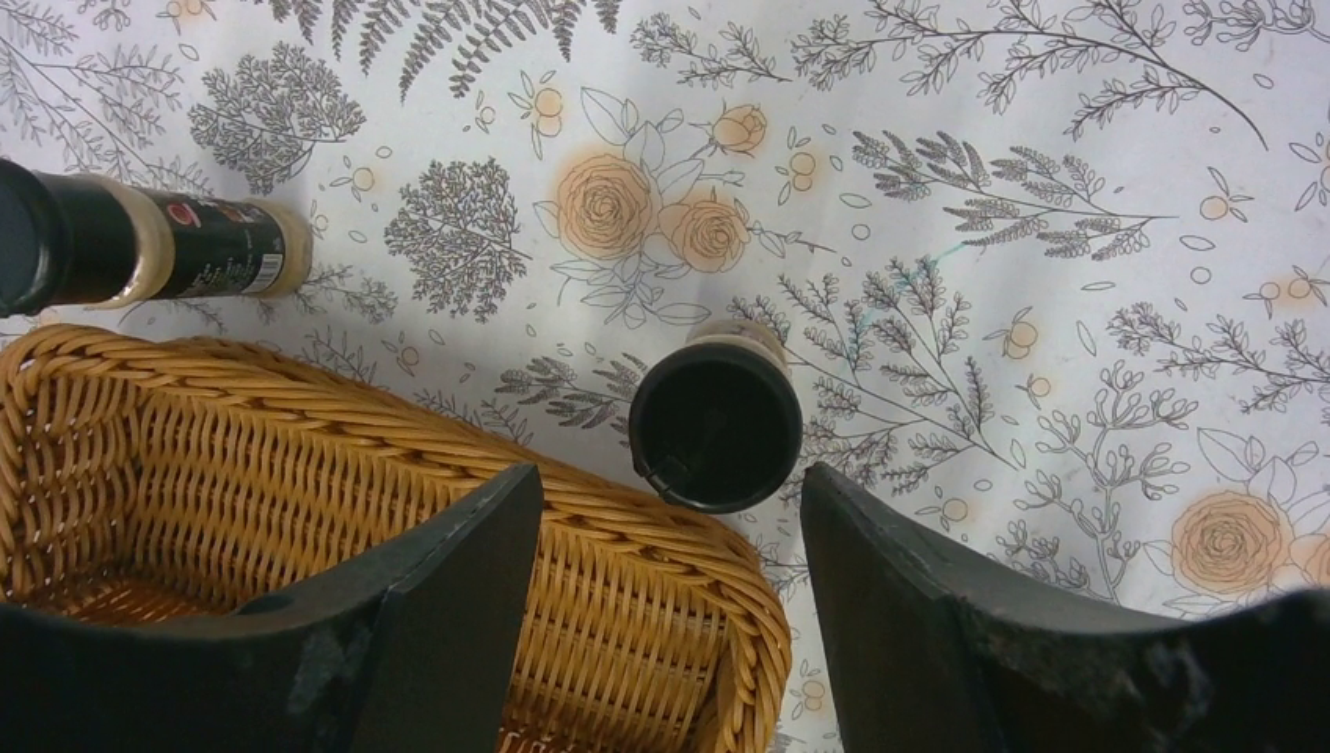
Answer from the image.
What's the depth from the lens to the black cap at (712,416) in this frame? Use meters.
Roughly 0.157 meters from the viewpoint.
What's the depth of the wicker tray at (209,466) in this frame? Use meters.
Roughly 0.290 meters from the viewpoint.
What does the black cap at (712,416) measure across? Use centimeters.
Somewhere near 4.0 centimeters.
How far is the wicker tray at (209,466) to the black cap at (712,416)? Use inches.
9.8 inches or so.
